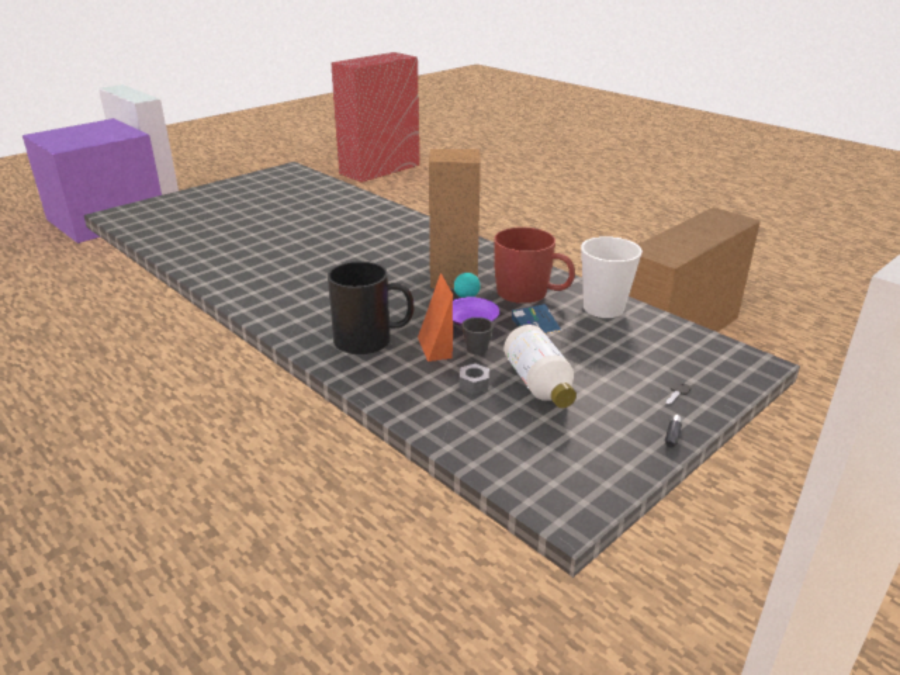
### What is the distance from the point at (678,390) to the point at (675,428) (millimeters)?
102

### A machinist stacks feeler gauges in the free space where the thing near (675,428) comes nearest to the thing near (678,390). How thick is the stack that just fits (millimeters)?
38

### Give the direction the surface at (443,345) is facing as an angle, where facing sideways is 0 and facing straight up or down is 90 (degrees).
1

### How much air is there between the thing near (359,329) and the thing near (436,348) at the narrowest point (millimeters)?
21

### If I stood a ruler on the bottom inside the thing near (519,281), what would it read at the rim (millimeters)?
86

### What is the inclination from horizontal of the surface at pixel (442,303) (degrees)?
72

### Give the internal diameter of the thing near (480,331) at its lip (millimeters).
40

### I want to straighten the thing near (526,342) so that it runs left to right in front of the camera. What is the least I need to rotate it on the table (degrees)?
73

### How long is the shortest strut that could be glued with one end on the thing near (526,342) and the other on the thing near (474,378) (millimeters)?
33

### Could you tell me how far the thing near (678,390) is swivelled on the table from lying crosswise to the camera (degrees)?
52

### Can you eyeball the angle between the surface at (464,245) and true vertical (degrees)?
0

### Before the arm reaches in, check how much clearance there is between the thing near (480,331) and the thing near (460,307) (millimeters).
23

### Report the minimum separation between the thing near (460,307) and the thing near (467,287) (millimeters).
12

